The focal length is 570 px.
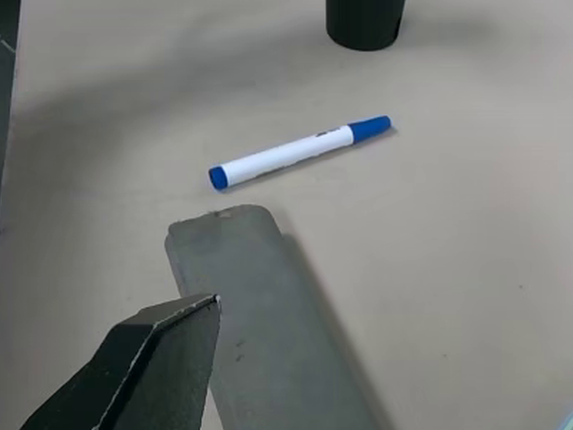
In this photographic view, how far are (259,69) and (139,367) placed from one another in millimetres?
388

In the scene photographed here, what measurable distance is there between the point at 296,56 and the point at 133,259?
217mm

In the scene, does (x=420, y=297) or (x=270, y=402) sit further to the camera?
(x=420, y=297)

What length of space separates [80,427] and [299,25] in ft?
1.485

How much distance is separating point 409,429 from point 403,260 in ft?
0.325

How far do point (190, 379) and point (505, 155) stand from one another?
0.335 m

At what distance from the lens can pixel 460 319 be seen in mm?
286

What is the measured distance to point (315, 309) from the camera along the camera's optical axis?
0.267 meters

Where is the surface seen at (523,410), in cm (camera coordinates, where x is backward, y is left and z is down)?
(-25.0, -11.1, 9.2)

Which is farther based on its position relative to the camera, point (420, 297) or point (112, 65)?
point (112, 65)

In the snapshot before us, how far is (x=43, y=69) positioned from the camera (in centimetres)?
44.4

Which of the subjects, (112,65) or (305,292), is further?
(112,65)

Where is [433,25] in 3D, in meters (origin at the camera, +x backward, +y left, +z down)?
(-0.477, -0.125, -0.161)

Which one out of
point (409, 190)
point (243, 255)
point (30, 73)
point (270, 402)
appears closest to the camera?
point (270, 402)

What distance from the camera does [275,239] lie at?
0.295 metres

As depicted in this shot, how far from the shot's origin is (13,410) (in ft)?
0.854

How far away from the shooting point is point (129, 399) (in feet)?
0.220

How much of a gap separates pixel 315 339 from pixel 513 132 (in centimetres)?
23.1

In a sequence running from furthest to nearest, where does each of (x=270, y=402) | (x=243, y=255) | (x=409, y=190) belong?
(x=409, y=190)
(x=243, y=255)
(x=270, y=402)

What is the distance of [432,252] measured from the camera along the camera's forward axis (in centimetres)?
31.7

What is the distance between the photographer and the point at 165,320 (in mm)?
83

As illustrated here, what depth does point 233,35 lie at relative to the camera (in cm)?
46.8

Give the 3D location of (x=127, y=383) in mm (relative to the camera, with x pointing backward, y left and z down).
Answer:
(-69, 19, 20)
